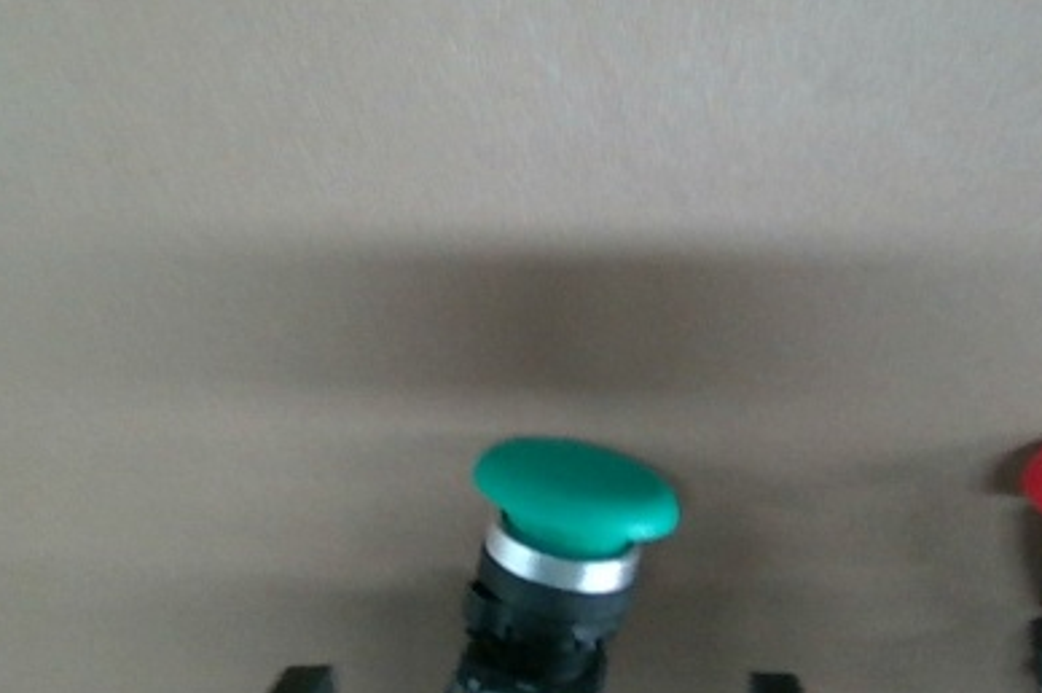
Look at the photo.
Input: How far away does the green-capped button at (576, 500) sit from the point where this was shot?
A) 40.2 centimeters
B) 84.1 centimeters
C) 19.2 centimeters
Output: C
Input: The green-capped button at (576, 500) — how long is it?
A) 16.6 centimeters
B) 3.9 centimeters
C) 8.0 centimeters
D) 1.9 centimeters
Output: B
